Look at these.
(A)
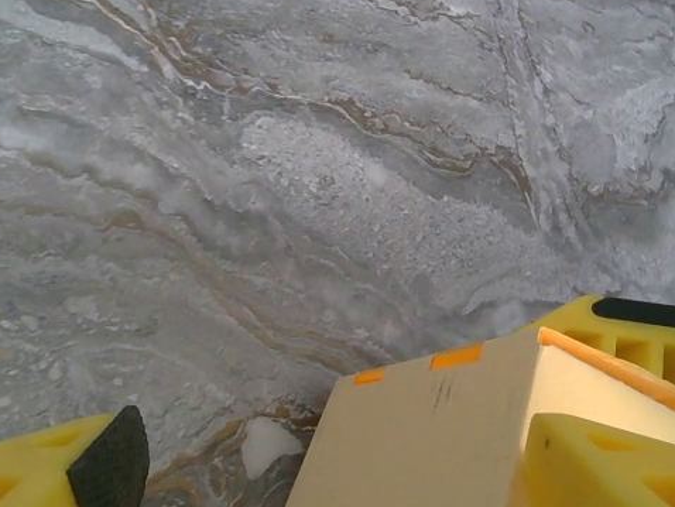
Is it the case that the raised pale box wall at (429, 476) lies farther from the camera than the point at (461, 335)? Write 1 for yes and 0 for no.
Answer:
0
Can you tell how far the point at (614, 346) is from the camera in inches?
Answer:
approximately 5.6 inches
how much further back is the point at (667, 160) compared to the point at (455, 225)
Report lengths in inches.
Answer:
approximately 4.9 inches
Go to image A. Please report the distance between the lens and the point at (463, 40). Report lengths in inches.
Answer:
approximately 12.7 inches
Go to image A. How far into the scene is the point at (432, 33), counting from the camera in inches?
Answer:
approximately 12.2 inches
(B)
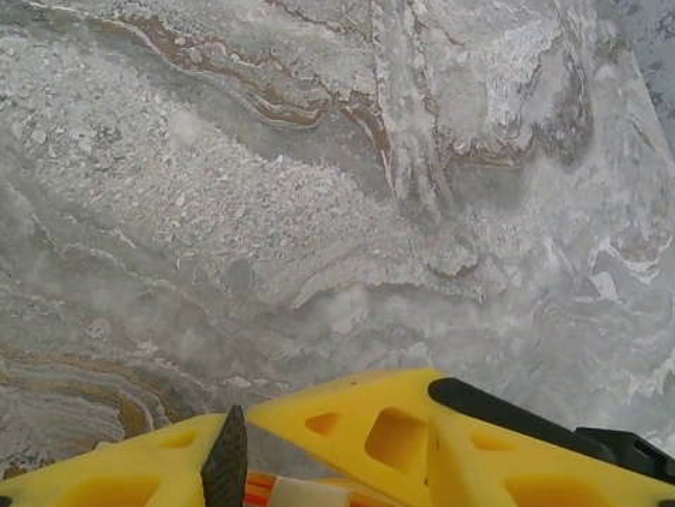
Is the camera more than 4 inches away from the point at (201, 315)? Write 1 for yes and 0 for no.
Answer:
1
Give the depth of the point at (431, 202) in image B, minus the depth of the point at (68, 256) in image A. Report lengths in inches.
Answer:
3.6 inches
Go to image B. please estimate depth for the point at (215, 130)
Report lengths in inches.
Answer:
approximately 7.7 inches
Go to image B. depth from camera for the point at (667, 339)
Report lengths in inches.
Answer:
approximately 16.9 inches
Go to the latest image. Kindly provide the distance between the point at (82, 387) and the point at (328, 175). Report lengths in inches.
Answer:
approximately 4.8 inches
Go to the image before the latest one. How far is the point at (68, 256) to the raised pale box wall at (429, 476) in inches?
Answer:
approximately 5.2 inches
